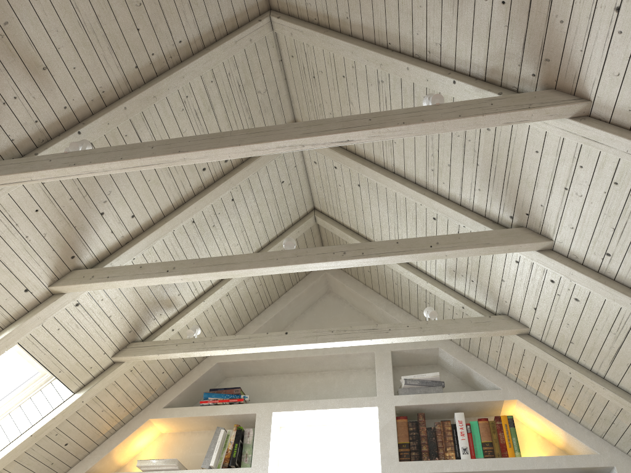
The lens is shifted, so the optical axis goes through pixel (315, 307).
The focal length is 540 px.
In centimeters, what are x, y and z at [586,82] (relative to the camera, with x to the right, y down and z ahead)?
(79, -65, 157)

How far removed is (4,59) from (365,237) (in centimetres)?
191

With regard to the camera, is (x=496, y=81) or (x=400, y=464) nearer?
(x=496, y=81)

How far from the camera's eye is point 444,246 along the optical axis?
215 cm

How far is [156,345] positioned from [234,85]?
4.45ft

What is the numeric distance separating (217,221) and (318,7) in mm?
1142

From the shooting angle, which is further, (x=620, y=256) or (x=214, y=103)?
(x=214, y=103)

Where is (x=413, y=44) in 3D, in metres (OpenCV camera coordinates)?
(0.35, -0.94, 1.94)

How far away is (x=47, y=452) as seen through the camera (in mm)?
2902

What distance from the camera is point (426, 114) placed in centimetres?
169

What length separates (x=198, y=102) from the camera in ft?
7.85

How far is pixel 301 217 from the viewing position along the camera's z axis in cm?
331

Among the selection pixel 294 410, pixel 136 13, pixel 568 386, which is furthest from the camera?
pixel 294 410

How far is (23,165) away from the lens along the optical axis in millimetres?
1881

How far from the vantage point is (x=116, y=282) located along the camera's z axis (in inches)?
92.0

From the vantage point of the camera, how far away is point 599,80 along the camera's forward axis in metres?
1.54

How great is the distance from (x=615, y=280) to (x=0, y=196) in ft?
7.47

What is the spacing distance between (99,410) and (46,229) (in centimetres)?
119

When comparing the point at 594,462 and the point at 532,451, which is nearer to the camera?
the point at 594,462

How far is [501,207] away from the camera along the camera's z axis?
2.16 meters

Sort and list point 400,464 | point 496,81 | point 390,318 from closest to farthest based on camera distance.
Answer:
point 496,81 < point 400,464 < point 390,318

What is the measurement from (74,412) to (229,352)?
2.98ft

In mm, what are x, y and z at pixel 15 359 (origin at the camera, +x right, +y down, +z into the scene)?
(-1526, 267, 2759)
